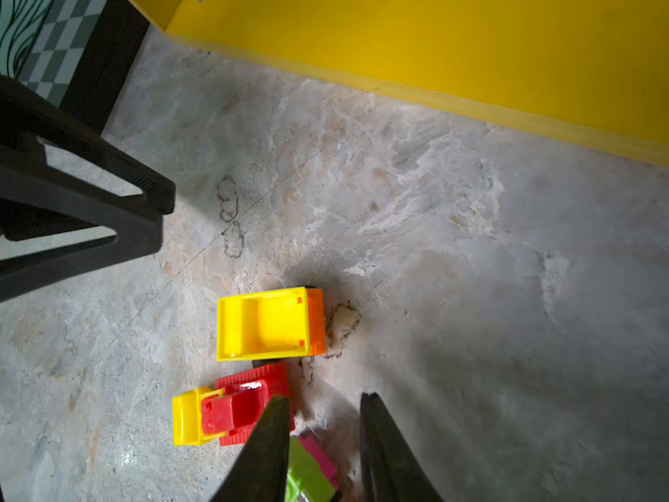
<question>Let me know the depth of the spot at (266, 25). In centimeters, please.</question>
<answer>19.1 centimeters</answer>
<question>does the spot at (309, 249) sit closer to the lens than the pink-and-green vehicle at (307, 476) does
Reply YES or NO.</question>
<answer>NO</answer>
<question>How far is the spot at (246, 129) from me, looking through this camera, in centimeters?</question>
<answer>18.8 centimeters</answer>
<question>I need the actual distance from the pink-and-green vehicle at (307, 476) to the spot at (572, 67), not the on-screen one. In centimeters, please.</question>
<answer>17.7 centimeters</answer>
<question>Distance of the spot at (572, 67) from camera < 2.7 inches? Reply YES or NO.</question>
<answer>NO</answer>
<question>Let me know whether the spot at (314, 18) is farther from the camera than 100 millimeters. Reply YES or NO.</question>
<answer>YES</answer>
